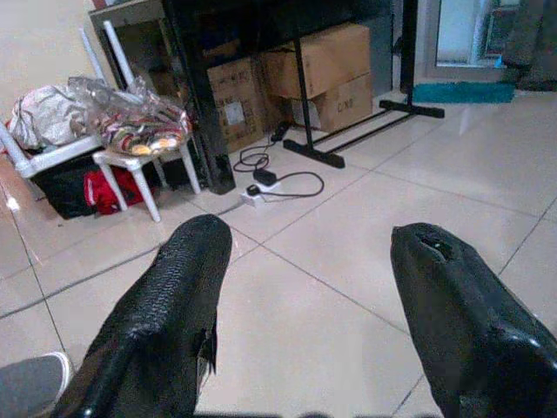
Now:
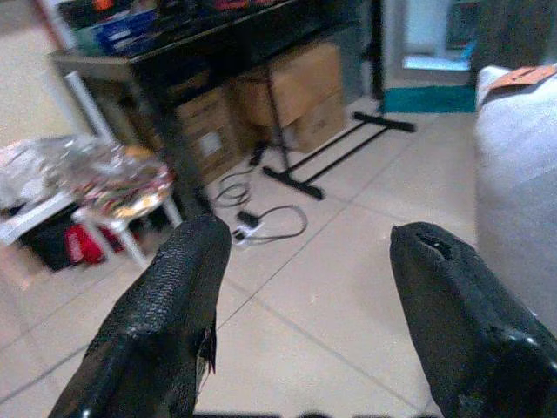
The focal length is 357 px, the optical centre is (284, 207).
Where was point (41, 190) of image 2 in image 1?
[65, 132]
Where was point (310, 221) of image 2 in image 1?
[328, 185]
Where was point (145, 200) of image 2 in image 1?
[163, 141]
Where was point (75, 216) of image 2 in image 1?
[92, 158]
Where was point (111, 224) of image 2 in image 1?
[126, 162]
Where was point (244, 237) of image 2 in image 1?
[260, 192]
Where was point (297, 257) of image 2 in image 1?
[311, 213]
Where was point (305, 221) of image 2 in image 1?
[323, 184]
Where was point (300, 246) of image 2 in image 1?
[316, 205]
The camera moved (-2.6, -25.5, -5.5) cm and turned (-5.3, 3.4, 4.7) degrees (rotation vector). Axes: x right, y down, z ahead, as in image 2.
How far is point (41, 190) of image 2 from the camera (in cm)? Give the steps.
Same point in image 1: (65, 132)
Lens distortion: small
Corrected for the turn = (65, 132) rotated by (5.3, -3.4, -4.7) degrees = (22, 113)
Disparity in y = 113 - 190 = -77 px
Pixels from centre = 113 - 207 = -94 px
Depth = (focal length * move down - pixels from centre * move ahead) / disparity = (357 * (-25.5) - (-94) * (-5.5)) / (-77) = (-9103.5 - 517) / (-77) = -9620.5 / (-77) = 124.9 cm
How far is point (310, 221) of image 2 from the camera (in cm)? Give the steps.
Same point in image 1: (328, 185)
Lens distortion: small
Corrected for the turn = (328, 185) rotated by (5.3, -3.4, -4.7) degrees = (304, 149)
Disparity in y = 149 - 221 = -72 px
Pixels from centre = 149 - 207 = -58 px
Depth = (focal length * move down - pixels from centre * move ahead) / disparity = (357 * (-25.5) - (-58) * (-5.5)) / (-72) = (-9103.5 - 319) / (-72) = -9422.5 / (-72) = 130.9 cm
